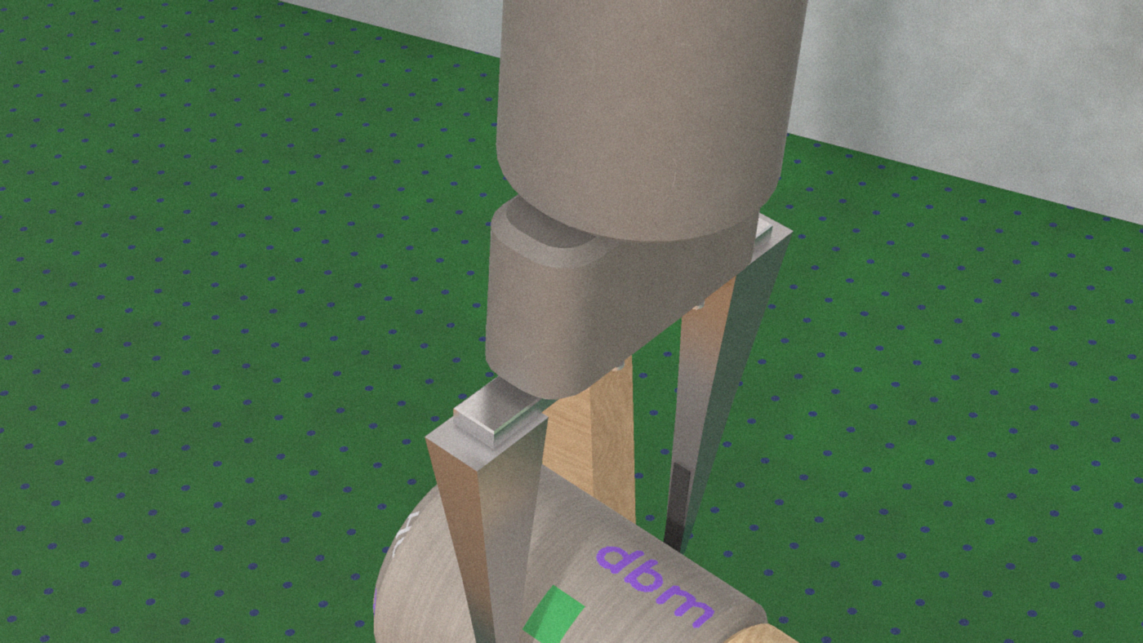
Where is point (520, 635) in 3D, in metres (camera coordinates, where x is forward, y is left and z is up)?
(0.616, 0.015, -0.091)

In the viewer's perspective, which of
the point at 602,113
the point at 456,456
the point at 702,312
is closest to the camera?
the point at 602,113

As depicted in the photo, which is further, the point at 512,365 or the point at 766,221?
the point at 766,221

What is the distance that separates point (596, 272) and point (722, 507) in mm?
1772

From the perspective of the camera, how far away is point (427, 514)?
639mm

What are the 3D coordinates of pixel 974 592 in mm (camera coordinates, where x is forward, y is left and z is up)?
(2141, -407, -275)

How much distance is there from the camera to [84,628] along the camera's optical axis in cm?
214.2

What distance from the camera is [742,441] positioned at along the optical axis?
234.7 centimetres

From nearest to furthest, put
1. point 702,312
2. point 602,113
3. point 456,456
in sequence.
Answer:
point 602,113 → point 456,456 → point 702,312

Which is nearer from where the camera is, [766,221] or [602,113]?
[602,113]

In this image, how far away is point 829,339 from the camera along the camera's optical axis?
249.4cm

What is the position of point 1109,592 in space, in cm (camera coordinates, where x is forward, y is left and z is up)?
(213.4, -54.3, -27.4)

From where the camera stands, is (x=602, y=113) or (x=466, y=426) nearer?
(x=602, y=113)

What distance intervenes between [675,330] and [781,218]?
0.903 ft

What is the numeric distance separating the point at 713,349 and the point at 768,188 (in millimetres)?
103

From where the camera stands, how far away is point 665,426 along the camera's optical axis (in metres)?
2.373

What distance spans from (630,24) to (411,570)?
0.231 meters

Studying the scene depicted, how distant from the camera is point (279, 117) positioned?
9.689 ft

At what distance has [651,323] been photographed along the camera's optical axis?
542 mm

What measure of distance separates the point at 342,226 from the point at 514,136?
2240 millimetres

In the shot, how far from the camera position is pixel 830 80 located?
2.791 meters

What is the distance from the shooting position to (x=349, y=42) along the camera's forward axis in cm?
312.0

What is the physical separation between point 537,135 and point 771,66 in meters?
0.057
